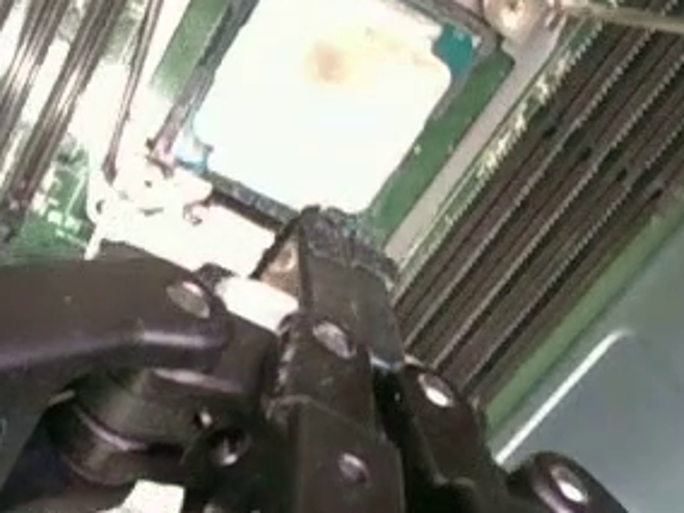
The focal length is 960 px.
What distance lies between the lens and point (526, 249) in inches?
9.09

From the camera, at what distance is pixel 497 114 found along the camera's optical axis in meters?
0.213

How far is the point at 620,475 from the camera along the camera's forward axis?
0.214 meters

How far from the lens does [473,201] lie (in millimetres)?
224

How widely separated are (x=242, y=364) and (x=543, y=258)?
131mm

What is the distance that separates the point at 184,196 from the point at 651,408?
4.47 inches

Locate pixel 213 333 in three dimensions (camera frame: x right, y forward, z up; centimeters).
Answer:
(-1.5, 10.8, -0.9)

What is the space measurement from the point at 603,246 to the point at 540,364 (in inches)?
1.40

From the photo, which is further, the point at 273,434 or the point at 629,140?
the point at 629,140

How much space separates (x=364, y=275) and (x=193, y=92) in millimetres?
71

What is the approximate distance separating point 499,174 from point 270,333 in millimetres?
108

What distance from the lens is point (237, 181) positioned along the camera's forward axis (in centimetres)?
21.1

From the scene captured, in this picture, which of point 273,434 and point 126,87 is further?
point 126,87

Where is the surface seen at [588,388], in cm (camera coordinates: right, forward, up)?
(6.0, 23.7, -3.3)

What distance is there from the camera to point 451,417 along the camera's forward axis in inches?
4.81

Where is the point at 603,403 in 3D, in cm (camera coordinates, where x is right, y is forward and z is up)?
(6.1, 23.0, -3.5)

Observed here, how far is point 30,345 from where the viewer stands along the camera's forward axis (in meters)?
0.088

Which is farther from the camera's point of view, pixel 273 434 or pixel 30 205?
pixel 30 205

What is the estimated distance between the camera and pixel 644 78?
0.212m

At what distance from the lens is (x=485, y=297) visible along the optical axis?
0.235 meters
